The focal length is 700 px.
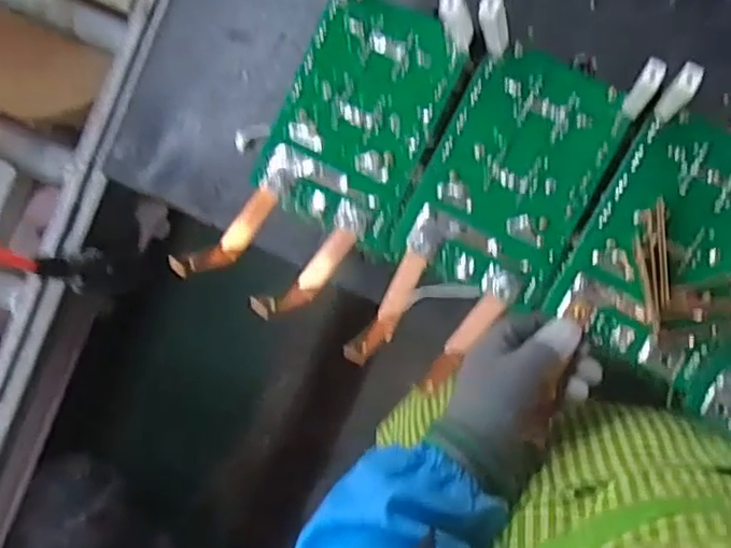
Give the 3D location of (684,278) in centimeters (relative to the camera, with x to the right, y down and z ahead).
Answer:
(21.6, 0.3, 45.9)

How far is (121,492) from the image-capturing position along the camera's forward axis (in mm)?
1426

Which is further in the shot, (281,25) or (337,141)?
(281,25)

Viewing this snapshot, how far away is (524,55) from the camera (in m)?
0.479

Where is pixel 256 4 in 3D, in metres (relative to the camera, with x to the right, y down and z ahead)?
(-0.099, -0.249, 0.657)

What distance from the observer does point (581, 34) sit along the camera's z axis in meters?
0.598

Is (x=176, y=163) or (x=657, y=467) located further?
(x=176, y=163)

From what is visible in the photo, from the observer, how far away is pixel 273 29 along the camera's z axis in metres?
0.651

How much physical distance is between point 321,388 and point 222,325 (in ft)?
0.783

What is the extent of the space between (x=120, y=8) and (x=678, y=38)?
531 millimetres

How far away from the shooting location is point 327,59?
51.6 cm

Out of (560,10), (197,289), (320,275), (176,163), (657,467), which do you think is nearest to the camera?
(657,467)

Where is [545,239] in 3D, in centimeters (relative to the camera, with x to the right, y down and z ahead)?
(12.6, -2.4, 48.3)

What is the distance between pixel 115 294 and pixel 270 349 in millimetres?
331

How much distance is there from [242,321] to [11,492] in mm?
664

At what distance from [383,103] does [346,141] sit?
3.9 centimetres

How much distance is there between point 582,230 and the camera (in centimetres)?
47.6

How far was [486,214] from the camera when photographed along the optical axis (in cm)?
49.4

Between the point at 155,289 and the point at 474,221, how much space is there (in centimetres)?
109.4

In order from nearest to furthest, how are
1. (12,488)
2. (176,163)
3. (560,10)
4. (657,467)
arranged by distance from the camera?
(657,467) → (560,10) → (176,163) → (12,488)

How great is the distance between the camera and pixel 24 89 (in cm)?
111.5

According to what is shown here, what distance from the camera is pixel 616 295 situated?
0.472 meters
